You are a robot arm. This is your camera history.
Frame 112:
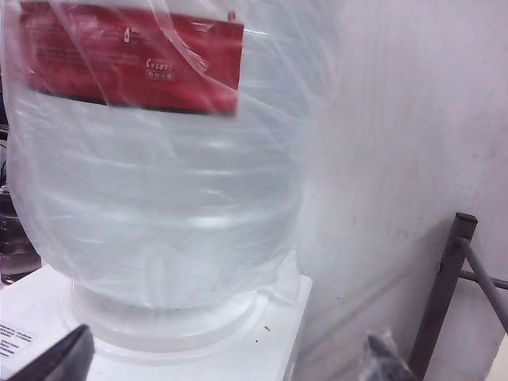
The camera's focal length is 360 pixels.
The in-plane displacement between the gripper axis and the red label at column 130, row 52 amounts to 69 millimeters to the left and 39 millimeters up.
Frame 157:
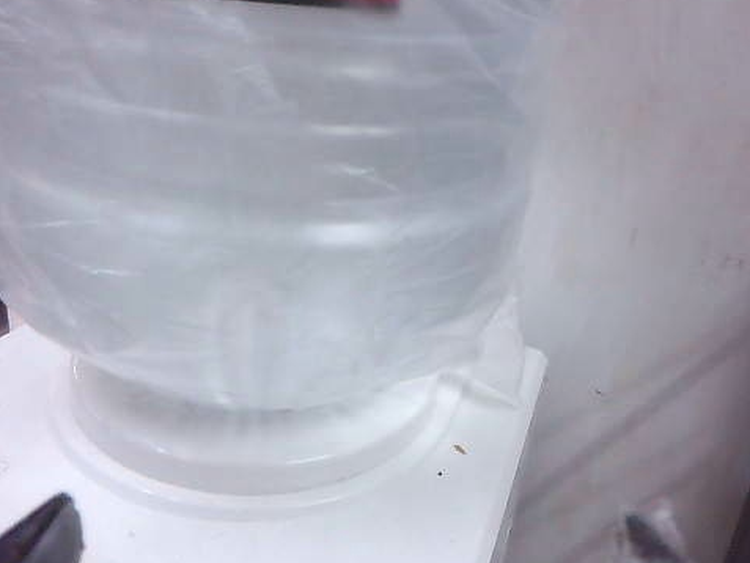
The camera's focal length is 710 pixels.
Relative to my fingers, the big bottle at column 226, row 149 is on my left.
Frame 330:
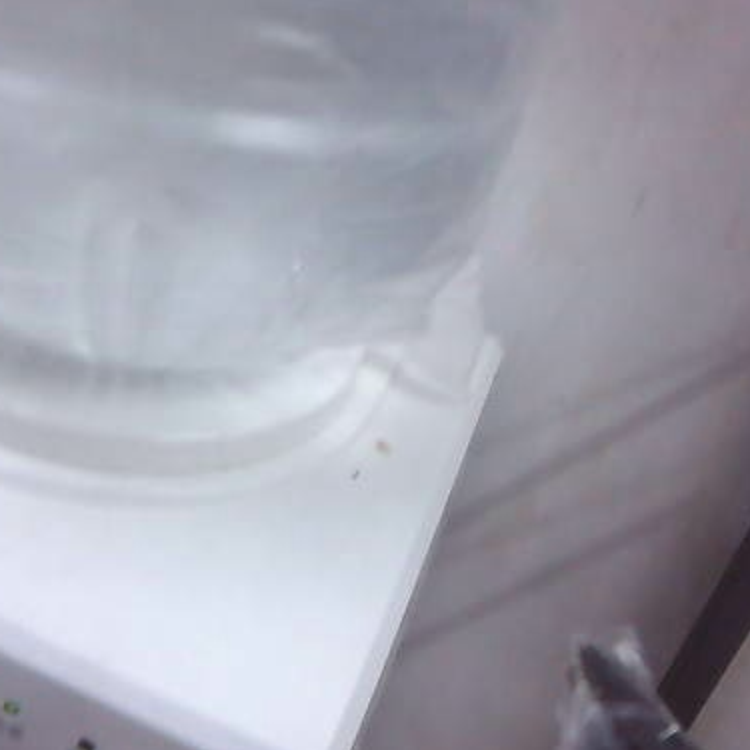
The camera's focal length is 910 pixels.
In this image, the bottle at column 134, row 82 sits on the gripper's left.
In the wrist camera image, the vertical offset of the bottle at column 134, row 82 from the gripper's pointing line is 10 millimeters up.
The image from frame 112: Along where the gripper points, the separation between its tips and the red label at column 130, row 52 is 157 millimeters.
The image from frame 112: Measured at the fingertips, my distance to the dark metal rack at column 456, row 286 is 426 millimeters.
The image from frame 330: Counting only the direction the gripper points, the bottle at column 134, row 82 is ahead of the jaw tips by 142 millimeters.
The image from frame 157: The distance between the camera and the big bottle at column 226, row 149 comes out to 227 millimeters.
